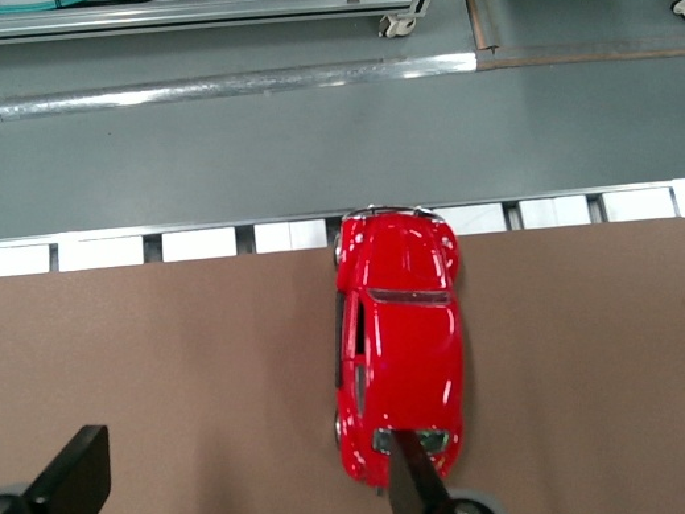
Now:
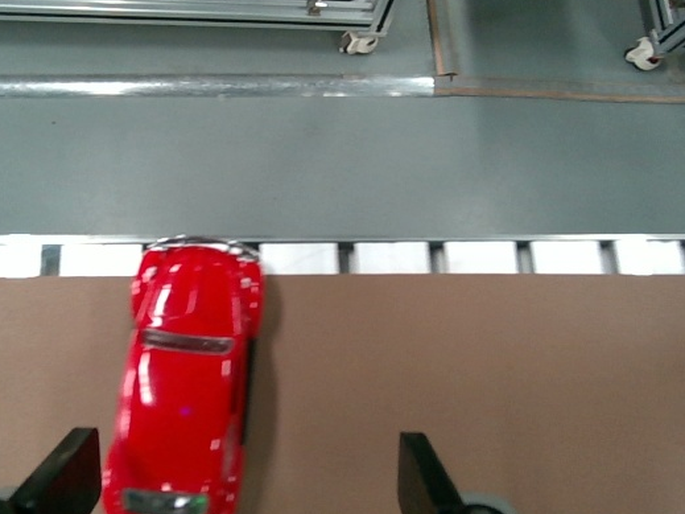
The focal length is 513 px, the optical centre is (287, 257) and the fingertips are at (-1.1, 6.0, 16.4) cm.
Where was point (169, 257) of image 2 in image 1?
[371, 223]
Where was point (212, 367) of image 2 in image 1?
[440, 316]
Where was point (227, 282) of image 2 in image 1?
[431, 241]
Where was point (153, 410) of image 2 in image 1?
[390, 359]
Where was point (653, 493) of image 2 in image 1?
out of view
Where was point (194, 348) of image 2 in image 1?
[419, 301]
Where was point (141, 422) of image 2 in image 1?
[382, 371]
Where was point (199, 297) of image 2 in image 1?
[411, 257]
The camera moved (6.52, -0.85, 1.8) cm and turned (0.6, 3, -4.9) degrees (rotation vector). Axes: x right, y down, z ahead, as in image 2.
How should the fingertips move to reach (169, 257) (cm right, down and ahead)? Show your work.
In image 1: (371, 223)
Lens distortion: small
Corrected for the turn = (371, 223) rotated by (-0.6, -3, 4.9) degrees = (346, 235)
Parallax in x = 346 - 169 = 177 px
Pixels from centre = 346 - 287 = 59 px
Depth = (focal length · move right - pixels from centre · move ahead) / parallax = (513 · 6.52 - 59 · 1.8) / 177 = (3344.76 - 106.2) / 177 = 3238.56 / 177 = 18.3 cm
Right of the camera = (x - centre x) · depth / focal length = (169 - 287) · 18.3 / 513 = -4.2 cm
Down from the camera = (y - centre y) · depth / focal length = (257 - 257) · 18.3 / 513 = 0.0 cm
Offset = (right, down, depth) - fingertips = (-4.2, 0.0, 18.3) - (-1.1, 6.0, 16.4) = (-3.1, -6.0, 1.9) cm
Is that point where the fingertips would close? no
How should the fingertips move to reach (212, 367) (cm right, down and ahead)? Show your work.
In image 1: (440, 316)
Lens distortion: small
Corrected for the turn = (440, 316) rotated by (-0.6, -3, 4.9) degrees = (406, 332)
Parallax in x = 406 - 212 = 194 px
Pixels from centre = 406 - 287 = 119 px
Depth = (focal length · move right - pixels from centre · move ahead) / parallax = (513 · 6.52 - 119 · 1.8) / 194 = (3344.76 - 214.2) / 194 = 3130.56 / 194 = 16.1 cm
Right of the camera = (x - centre x) · depth / focal length = (212 - 287) · 16.1 / 513 = -2.4 cm
Down from the camera = (y - centre y) · depth / focal length = (367 - 257) · 16.1 / 513 = 3.5 cm
Offset = (right, down, depth) - fingertips = (-2.4, 3.5, 16.1) - (-1.1, 6.0, 16.4) = (-1.3, -2.5, -0.3) cm
Is that point where the fingertips would close? no
